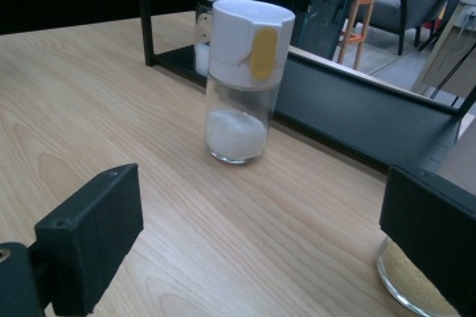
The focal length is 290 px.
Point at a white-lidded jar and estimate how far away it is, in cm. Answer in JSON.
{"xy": [253, 23], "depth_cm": 17.7}
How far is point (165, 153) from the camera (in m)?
0.27
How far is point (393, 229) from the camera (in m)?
0.09
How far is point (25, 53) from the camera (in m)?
0.40
